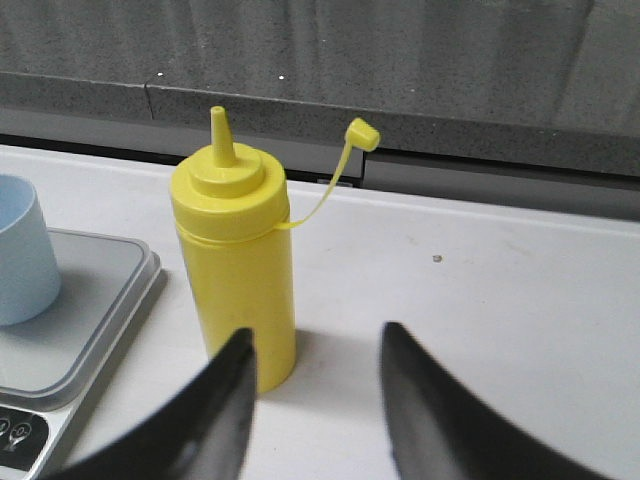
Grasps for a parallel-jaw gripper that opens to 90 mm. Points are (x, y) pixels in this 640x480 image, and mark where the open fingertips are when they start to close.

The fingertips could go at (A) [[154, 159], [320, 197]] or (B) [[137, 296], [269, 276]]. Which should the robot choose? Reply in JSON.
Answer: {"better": "A", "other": "misses"}

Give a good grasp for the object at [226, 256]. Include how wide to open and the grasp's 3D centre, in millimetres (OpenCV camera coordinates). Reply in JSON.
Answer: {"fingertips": [[165, 180], [286, 167]], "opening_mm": 59, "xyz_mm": [-44, -27, 242]}

